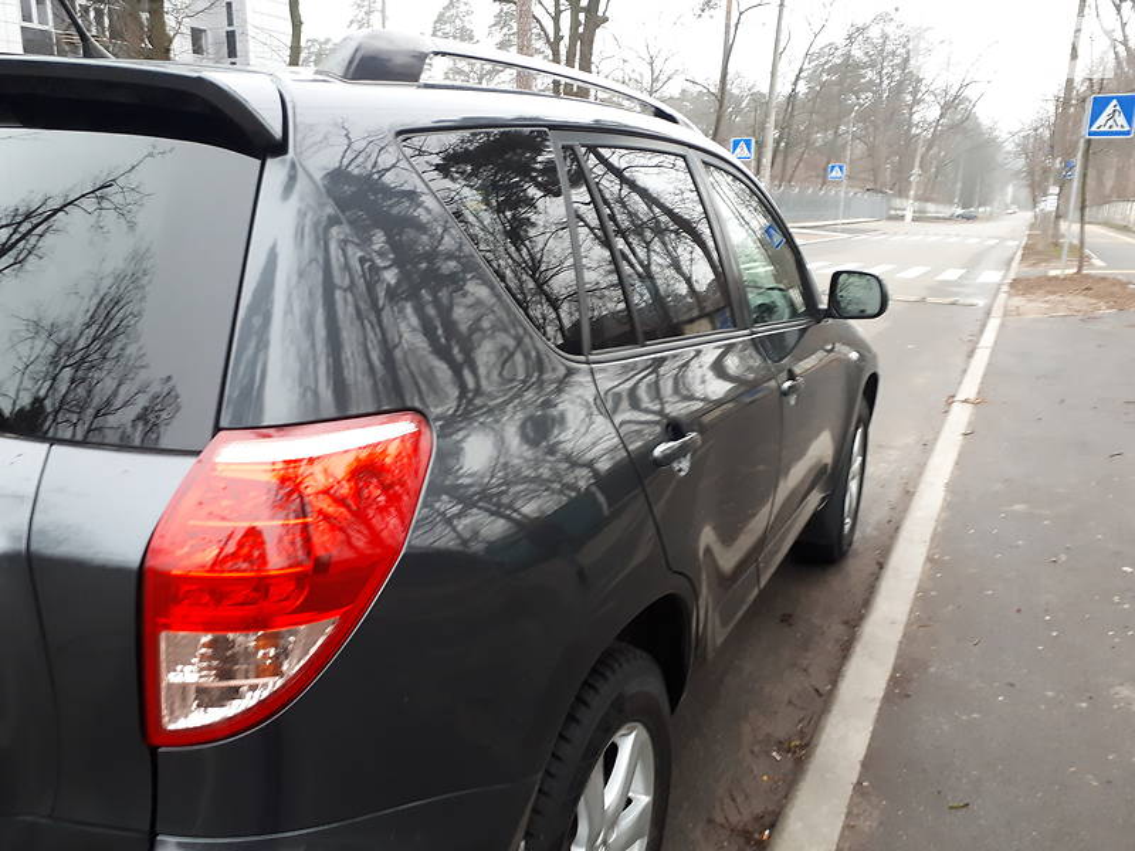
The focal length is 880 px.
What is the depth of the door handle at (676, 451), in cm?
163.8
